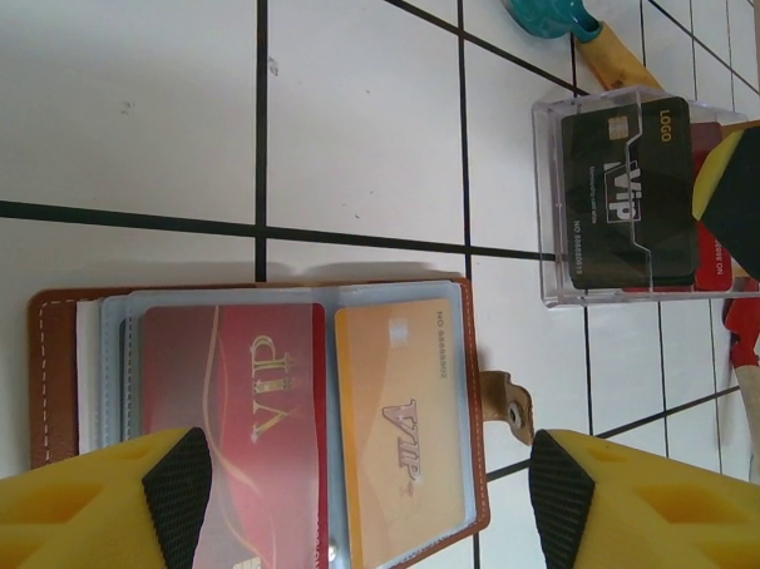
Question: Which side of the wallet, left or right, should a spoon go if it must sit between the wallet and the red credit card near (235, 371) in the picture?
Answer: left

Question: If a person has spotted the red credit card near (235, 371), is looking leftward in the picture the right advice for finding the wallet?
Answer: no

